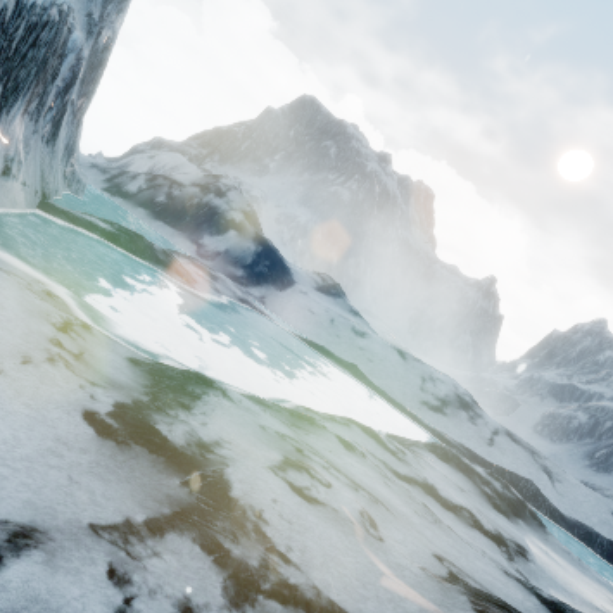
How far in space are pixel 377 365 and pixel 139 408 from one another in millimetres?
30756

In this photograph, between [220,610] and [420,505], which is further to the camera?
[420,505]

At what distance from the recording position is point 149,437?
6115 millimetres

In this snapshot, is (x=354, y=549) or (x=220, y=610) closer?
(x=220, y=610)

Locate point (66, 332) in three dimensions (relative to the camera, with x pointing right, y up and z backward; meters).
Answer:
(-3.70, -0.38, -8.28)

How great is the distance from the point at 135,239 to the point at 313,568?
19.4 meters

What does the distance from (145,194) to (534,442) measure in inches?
1769

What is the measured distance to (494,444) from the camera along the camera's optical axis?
1394 inches

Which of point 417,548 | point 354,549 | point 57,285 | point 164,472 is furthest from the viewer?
point 57,285

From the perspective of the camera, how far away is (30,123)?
15948 mm

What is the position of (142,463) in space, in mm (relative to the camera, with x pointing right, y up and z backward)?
(-1670, -1560, -5606)

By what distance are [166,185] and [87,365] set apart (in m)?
36.5

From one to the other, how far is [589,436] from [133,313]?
56362mm

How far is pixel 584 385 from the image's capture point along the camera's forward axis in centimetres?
7274

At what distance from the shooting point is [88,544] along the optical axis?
4.12 m

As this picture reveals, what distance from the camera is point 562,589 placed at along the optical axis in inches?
572

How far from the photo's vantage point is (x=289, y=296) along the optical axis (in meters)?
39.1

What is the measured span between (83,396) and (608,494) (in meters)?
44.5

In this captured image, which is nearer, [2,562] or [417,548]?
[2,562]

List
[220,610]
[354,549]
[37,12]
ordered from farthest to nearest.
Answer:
1. [37,12]
2. [354,549]
3. [220,610]

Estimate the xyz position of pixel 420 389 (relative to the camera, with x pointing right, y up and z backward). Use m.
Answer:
(7.11, -5.12, -36.44)

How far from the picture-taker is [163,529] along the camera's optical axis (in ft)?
15.6

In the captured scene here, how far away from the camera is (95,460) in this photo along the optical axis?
5.29 meters
